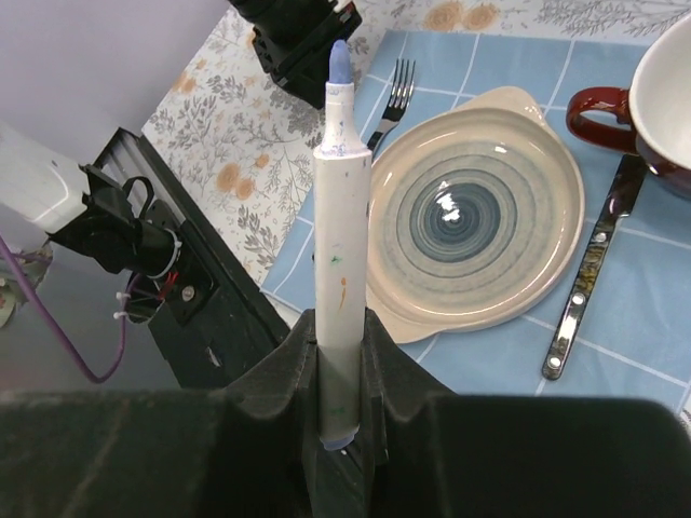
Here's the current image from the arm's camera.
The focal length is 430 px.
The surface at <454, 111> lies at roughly 35.6 cm from the camera.
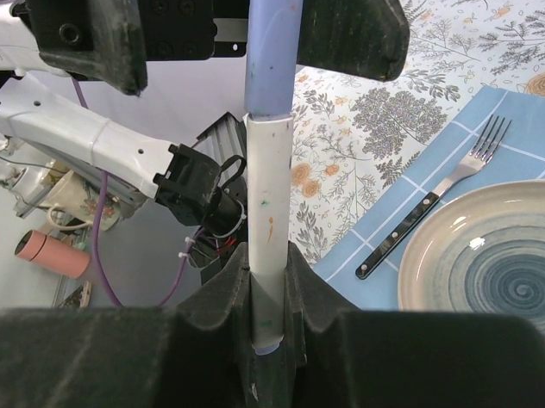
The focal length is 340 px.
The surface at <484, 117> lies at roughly 36.1 cm from the camera.
